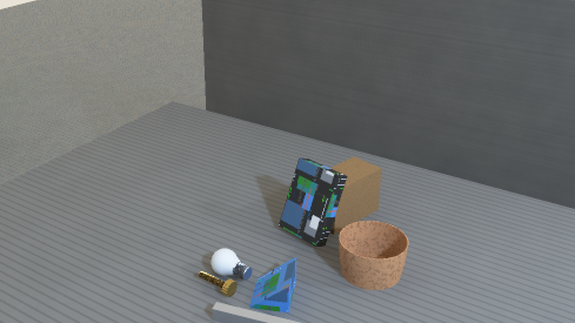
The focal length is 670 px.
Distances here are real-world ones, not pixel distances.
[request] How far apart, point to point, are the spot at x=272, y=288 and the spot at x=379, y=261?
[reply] around 12 centimeters
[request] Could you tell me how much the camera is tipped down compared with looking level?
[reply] around 27 degrees
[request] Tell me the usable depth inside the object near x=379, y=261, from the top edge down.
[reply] around 4 centimeters
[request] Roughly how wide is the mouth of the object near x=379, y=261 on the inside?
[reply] around 8 centimeters
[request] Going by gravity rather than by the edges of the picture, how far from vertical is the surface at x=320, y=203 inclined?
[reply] around 22 degrees
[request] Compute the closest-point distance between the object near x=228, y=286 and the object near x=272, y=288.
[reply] around 2 centimeters
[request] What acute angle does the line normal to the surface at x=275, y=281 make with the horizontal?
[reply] around 51 degrees
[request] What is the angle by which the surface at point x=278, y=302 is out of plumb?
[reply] around 0 degrees
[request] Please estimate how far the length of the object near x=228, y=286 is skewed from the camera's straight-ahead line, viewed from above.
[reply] around 56 degrees
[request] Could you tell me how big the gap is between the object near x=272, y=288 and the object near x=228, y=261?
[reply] around 1 centimeter
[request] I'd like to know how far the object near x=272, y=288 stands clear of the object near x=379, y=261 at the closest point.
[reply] around 5 centimeters
